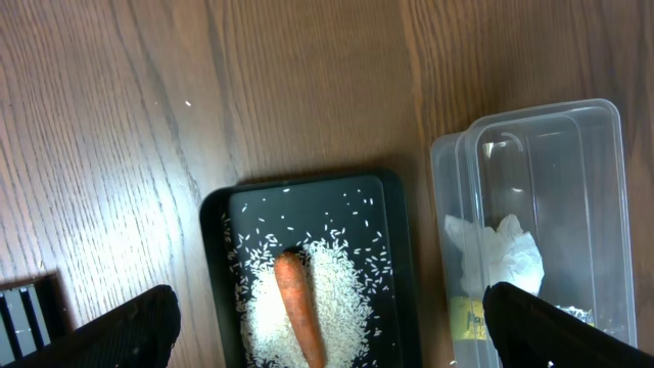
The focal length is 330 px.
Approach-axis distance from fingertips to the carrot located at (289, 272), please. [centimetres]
approximately 17.8 centimetres
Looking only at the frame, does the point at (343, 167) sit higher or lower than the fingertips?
higher
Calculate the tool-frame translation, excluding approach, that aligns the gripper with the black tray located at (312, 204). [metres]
left by 0.017 metres; down by 0.096 metres
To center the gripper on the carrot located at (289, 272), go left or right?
left
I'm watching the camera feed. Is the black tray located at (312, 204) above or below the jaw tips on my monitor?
above
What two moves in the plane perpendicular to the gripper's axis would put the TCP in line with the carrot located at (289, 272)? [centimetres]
left by 3.7 centimetres; down by 14.3 centimetres
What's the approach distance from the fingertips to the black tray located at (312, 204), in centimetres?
approximately 22.5 centimetres
